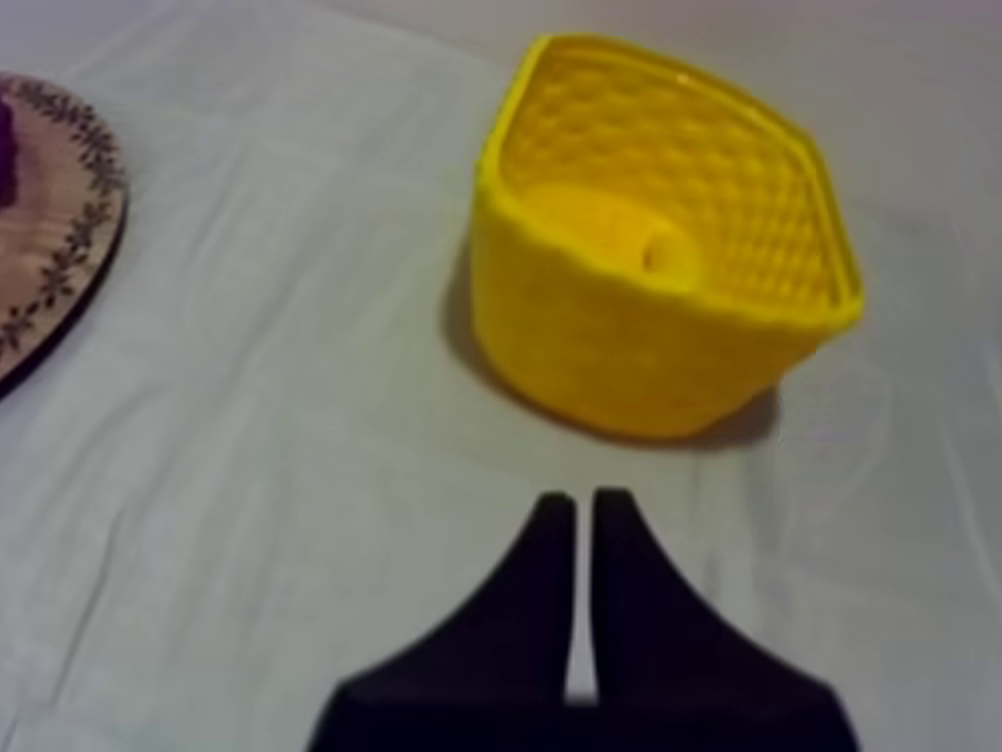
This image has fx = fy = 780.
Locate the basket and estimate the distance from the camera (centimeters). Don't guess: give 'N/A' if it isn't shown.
(653,361), 31.3 centimetres
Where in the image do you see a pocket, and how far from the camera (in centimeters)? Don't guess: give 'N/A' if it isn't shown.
N/A
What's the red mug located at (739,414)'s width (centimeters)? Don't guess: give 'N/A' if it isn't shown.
N/A
